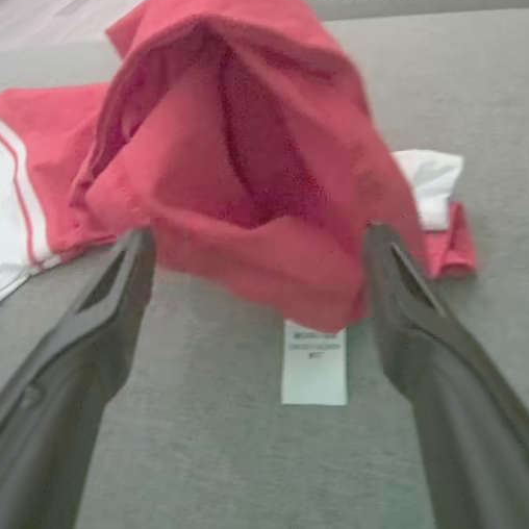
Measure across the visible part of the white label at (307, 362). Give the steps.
Actual size ≈ 2.5 cm
Endpoints: (285, 362), (345, 364)
Apparent size = √((345 - 285)² + (364 - 362)²) = 60 px
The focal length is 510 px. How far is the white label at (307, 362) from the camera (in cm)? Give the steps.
Depth = focal length × actual size / apparent size = 510 × 2.5 / 60 = 21.2 cm
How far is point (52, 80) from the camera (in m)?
0.484
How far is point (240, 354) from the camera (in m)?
0.221
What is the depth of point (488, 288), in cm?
21.5
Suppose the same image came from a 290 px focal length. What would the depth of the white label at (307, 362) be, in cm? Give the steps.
Depth = focal length × actual size / apparent size = 290 × 2.5 / 60 = 12.1 cm
